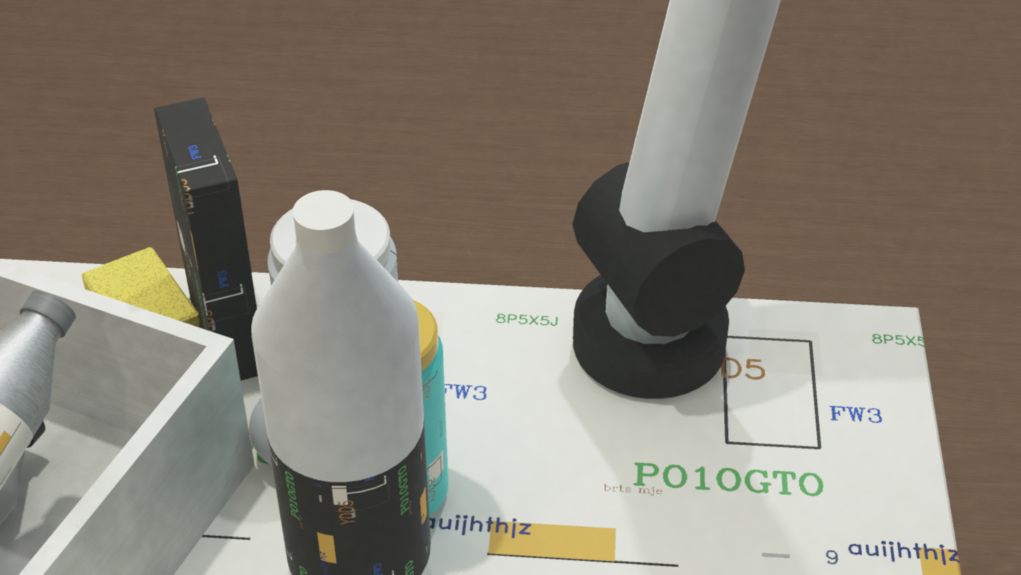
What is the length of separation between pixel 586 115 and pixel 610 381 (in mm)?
1292

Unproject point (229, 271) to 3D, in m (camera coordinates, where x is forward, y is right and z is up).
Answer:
(1.051, -0.187, 0.010)

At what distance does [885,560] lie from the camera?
3.306 feet

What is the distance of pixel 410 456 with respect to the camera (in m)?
0.873

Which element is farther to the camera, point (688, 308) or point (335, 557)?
point (688, 308)

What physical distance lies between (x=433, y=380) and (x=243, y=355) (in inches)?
8.30

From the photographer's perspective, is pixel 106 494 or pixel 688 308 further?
pixel 688 308

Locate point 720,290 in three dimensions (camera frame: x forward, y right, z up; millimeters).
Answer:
(1066, 142, -2)

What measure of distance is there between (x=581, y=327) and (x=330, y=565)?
0.948 ft

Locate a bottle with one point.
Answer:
[343, 403]

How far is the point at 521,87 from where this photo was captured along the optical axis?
240.8cm

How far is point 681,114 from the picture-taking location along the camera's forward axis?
97.9 cm

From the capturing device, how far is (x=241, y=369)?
3.656ft

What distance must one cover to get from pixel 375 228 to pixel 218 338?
133mm

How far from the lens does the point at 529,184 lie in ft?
7.341

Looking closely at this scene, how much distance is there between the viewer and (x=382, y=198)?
2216 millimetres

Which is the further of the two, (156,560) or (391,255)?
(391,255)

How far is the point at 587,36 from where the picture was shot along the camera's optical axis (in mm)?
2507
